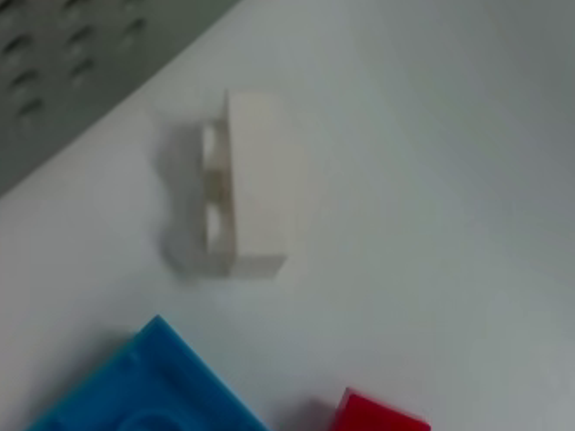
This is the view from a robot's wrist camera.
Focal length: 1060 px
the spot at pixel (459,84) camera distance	21 cm
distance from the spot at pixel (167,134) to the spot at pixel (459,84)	6 cm
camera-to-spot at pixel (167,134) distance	20 cm
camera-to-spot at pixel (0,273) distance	19 cm
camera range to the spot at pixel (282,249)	18 cm
